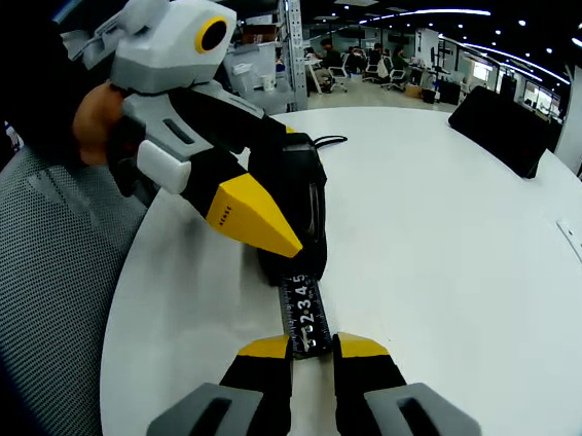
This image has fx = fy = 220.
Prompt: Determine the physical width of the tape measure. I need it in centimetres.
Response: 2.5cm

